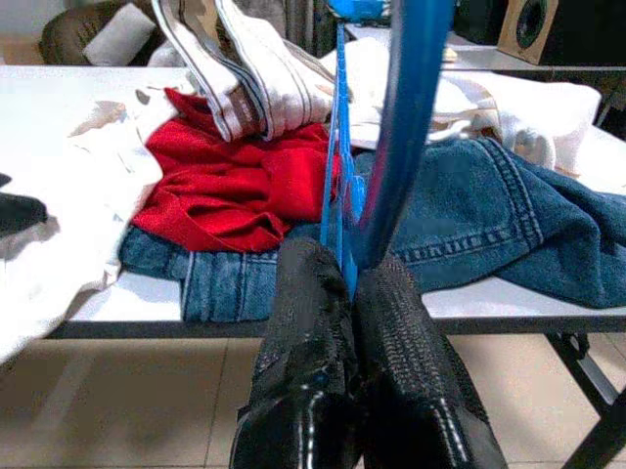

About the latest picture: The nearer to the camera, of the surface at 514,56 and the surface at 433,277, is the surface at 433,277.
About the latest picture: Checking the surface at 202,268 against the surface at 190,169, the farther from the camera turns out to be the surface at 190,169.
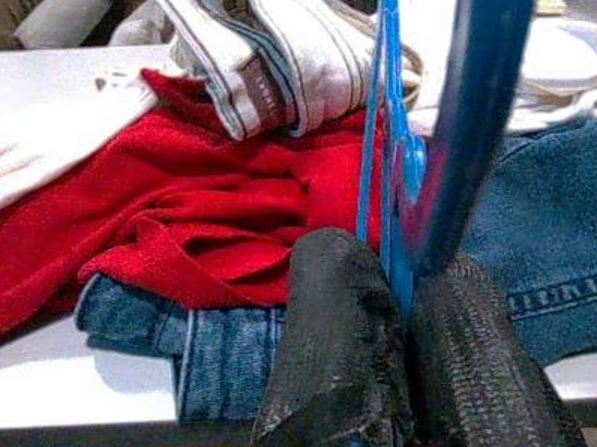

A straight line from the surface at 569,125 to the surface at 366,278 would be 245mm long.
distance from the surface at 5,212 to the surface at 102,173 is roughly 50mm
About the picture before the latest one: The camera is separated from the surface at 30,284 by 253mm.
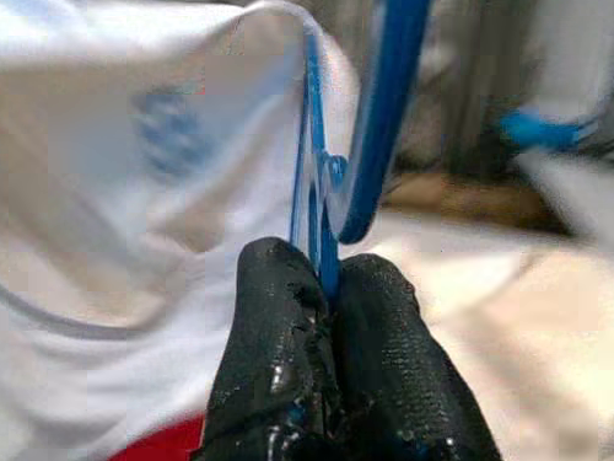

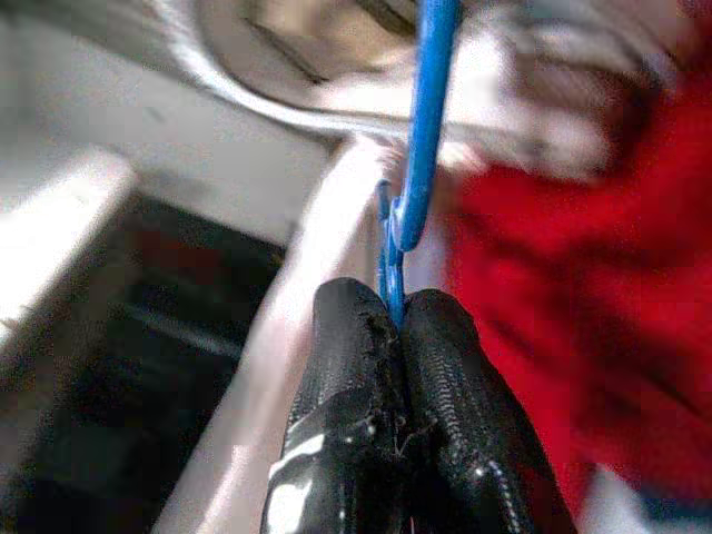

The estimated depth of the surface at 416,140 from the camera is 70mm.
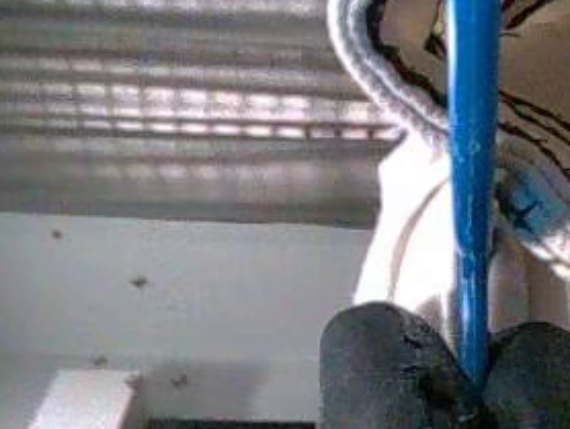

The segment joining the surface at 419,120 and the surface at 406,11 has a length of 14mm.
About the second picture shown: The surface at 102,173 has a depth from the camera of 294mm.
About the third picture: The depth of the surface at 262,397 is 58mm.
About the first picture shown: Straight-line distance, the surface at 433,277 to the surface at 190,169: 187mm.
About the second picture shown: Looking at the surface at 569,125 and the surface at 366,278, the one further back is the surface at 569,125.
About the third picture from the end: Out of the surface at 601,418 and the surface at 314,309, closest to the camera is the surface at 314,309.
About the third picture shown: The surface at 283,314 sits 68mm from the camera.
